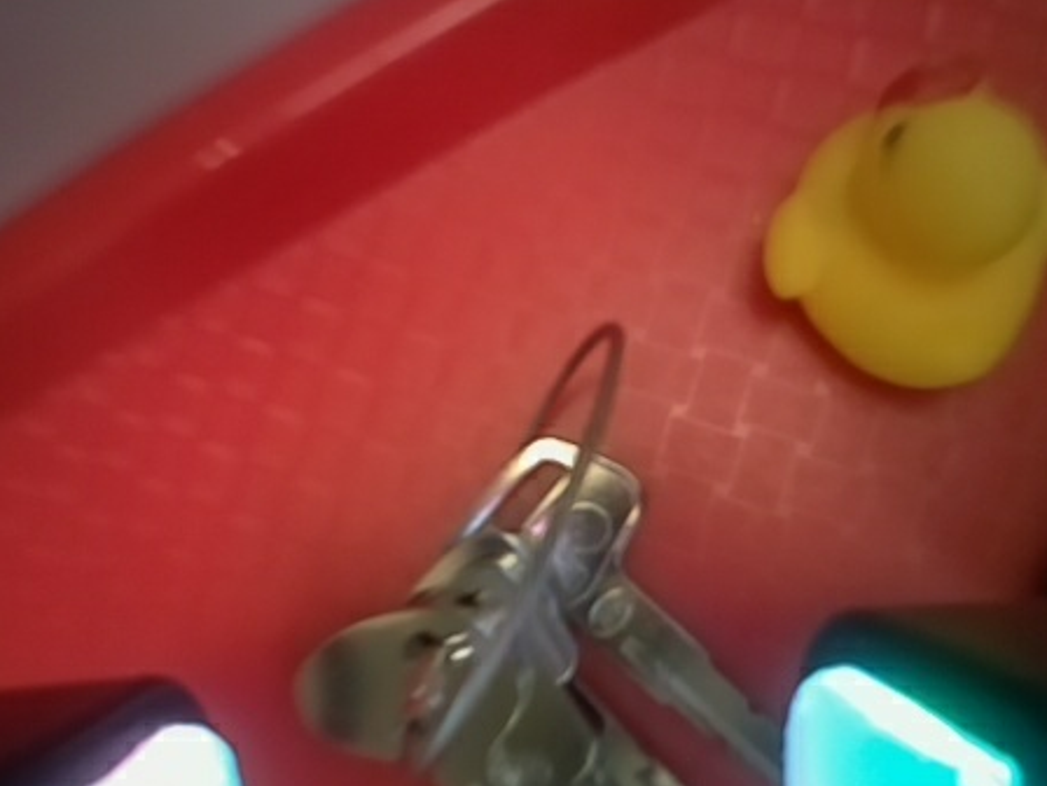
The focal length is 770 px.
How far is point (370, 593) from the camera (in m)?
0.108
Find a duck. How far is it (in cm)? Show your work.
Position in the image: (917, 232)
Edges: (831, 343), (1029, 119)
Size in pixels = √((1029 - 831)² + (343 - 119)²) = 299 px
True size ≈ 3.1 cm
Distance = focal length × true size / size in pixels = 770 × 3.1 / 299 = 8.0 cm
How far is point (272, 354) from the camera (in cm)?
11.2
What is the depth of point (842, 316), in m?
0.090
